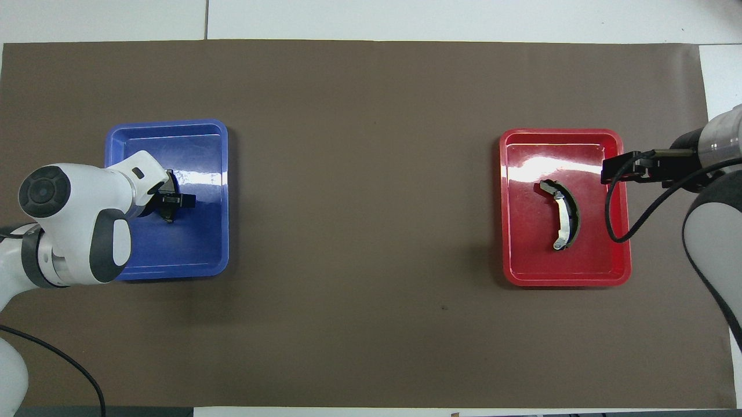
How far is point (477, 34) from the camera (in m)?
0.910
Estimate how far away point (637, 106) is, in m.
0.883
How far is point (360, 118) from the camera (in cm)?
88.3
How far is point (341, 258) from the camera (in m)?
0.847
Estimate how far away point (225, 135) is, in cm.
85.2
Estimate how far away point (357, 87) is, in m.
0.889
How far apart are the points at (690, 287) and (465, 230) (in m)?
0.490
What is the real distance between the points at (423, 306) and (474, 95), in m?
0.477
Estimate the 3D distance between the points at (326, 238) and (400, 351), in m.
0.281
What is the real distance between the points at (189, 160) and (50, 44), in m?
0.437
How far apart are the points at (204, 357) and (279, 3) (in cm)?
79.9
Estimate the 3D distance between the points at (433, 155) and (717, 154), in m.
0.526
